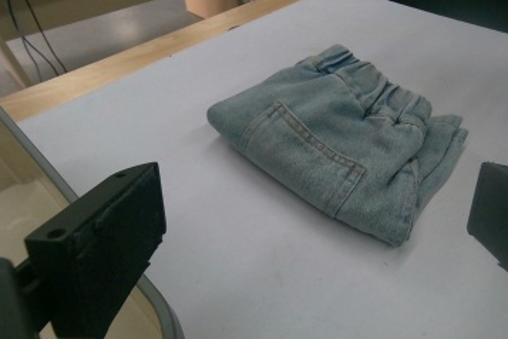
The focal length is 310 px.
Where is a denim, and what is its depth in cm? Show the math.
Position in the image: (336, 130)
Edges: (259, 84), (434, 191)
Size in pixels = √((434 − 259)² + (191 − 84)²) = 205 px
Actual size ≈ 18.2 cm
Depth = focal length × actual size ÷ size in pixels = 310 × 18.2 ÷ 205 = 27.5 cm
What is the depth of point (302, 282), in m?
0.21
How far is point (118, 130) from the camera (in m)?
0.32
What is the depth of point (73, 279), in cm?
5.6
